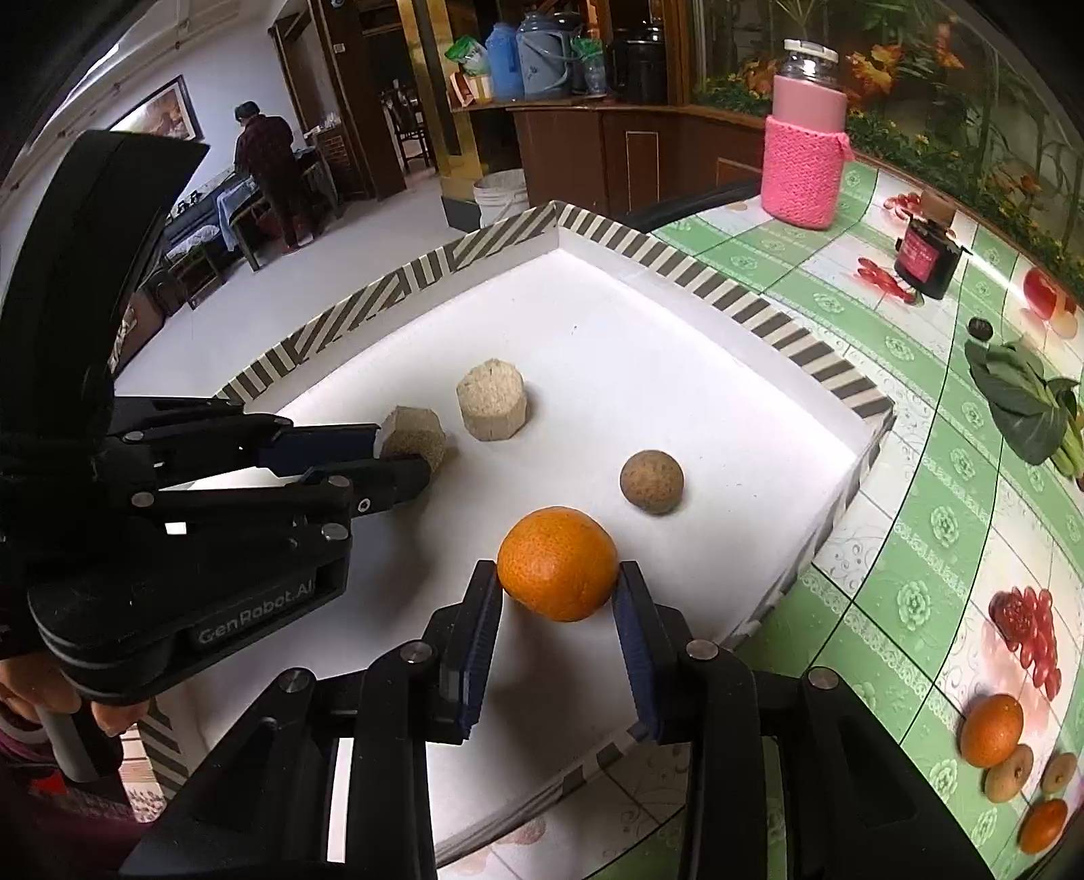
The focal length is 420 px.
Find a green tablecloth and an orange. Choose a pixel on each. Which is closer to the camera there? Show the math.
Green tablecloth: at (902, 515), depth ≈ 13.7 cm
Orange: at (556, 564), depth ≈ 10.4 cm
Compare the depths: 10.4 < 13.7
Closer: orange
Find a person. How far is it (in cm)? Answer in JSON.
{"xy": [267, 170], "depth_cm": 188.9}
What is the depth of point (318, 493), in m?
0.103
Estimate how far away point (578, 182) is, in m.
1.199
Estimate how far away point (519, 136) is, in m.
1.183
